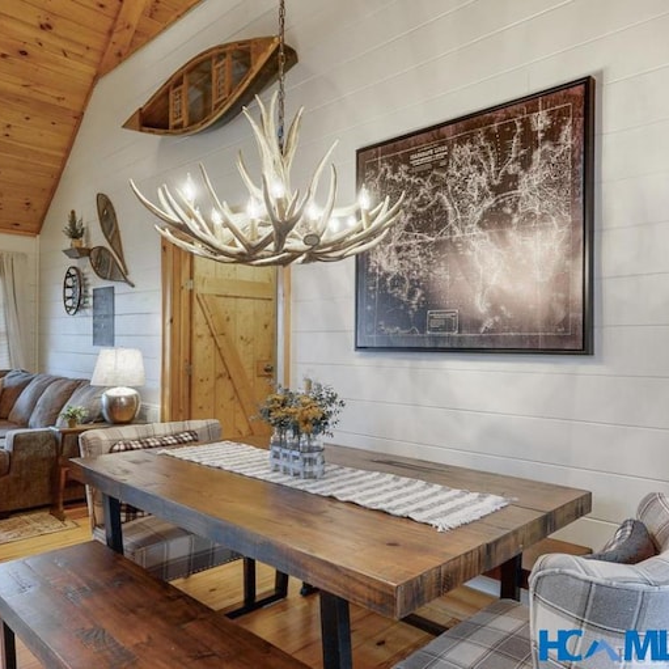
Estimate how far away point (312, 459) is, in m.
1.990
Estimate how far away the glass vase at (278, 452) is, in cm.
208.2
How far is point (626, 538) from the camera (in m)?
1.220
